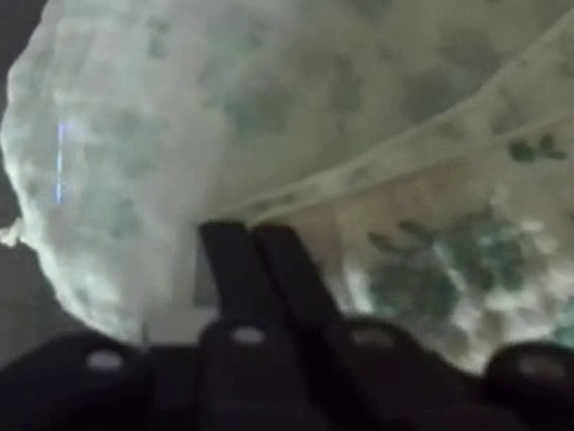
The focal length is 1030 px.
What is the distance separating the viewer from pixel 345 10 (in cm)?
22.4

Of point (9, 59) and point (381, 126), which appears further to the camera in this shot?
point (9, 59)

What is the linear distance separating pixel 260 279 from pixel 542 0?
0.387ft

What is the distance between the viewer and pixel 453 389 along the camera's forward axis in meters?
0.124

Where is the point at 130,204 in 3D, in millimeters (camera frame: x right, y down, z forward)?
(-30, -2, 199)

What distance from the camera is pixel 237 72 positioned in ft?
0.694

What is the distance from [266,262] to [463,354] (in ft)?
0.148

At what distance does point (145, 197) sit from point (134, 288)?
0.061ft

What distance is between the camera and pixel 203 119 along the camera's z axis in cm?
20.6

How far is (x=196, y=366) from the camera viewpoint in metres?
0.127

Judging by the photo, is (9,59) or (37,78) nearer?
(37,78)

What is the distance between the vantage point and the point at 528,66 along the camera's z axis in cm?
19.9

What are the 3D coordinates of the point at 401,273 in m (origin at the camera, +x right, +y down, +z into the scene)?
(0.018, 0.010, 0.179)

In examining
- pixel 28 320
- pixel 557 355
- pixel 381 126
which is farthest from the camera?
pixel 28 320

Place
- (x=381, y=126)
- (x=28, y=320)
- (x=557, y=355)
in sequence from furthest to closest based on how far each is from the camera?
(x=28, y=320) → (x=381, y=126) → (x=557, y=355)

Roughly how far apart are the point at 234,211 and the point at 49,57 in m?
0.067

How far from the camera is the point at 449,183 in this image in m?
0.185

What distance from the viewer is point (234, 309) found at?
0.140 m

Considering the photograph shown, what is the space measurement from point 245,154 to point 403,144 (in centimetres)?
3.1

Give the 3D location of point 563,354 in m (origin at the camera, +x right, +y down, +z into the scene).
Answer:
(0.031, 0.016, 0.132)

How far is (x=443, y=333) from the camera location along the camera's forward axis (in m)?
0.182
